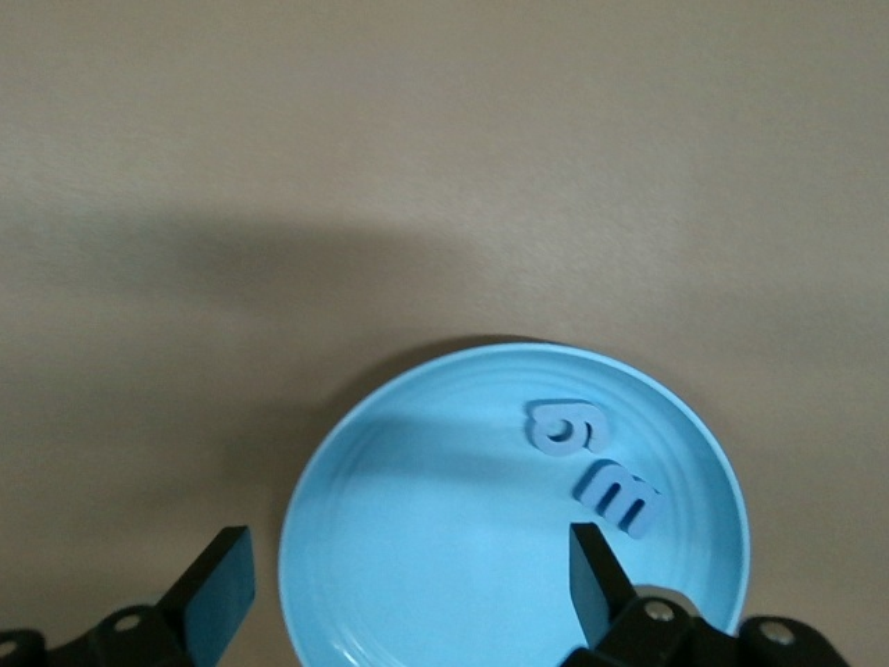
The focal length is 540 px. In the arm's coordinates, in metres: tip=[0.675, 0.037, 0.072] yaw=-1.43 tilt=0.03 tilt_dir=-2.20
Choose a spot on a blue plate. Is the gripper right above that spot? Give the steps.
Blue plate: pixel (424, 541)
Going straight down, the gripper lands at: (417, 450)
Error right in the image ≈ 0.002 m
Error up in the image ≈ -0.044 m
Image right, in the arm's axes = (cos(yaw), sin(yaw)) = (cos(-1.43), sin(-1.43)) = (0.140, -0.990)
Image up, in the arm's axes = (-sin(yaw), cos(yaw)) = (0.990, 0.140)
Move = error right × image right + error up × image up = 0.002 × (0.140, -0.990) + (-0.044) × (0.990, 0.140) = (-0.043, -0.008) m
Goal = tip + move = (0.675, 0.037) + (-0.043, -0.008) = (0.632, 0.029) m
Length of the move = √((-0.043)² + (-0.008)²) = 0.044 m
Lined up (within 0.02 m)? 0.044 ≥ 0.02, so no
